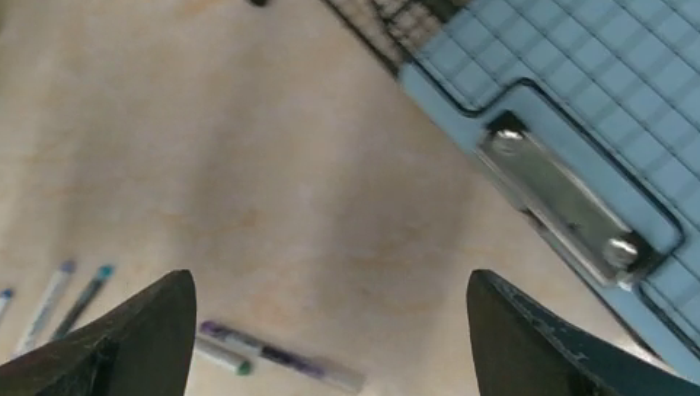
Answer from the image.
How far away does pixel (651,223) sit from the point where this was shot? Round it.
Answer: 28 centimeters, roughly.
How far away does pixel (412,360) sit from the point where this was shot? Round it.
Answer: 47 centimeters, roughly.
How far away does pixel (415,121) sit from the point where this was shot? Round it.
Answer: 49 centimeters, roughly.
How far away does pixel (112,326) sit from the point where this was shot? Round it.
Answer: 10 centimeters, roughly.
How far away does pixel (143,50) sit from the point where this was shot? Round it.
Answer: 58 centimeters, roughly.
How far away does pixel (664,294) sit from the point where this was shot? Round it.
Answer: 27 centimeters, roughly.
